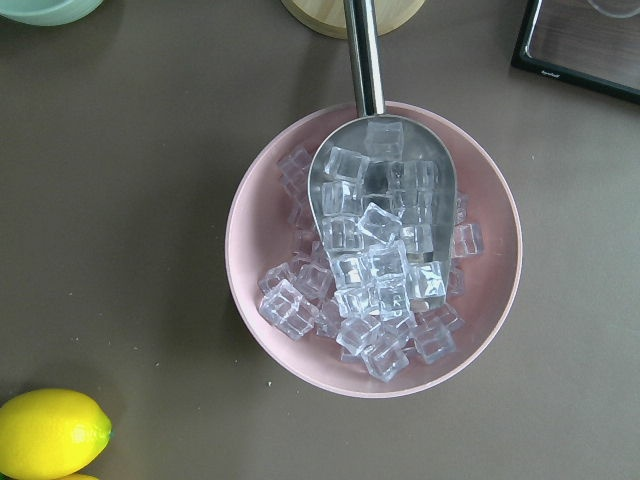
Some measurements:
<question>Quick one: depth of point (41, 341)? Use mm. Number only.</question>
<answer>400</answer>
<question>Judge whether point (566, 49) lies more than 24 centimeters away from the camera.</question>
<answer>yes</answer>
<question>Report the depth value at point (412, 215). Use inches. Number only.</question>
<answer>12.4</answer>
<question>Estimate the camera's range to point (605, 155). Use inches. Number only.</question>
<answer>16.0</answer>
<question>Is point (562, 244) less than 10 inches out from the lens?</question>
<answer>no</answer>
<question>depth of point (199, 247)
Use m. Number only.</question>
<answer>0.404</answer>
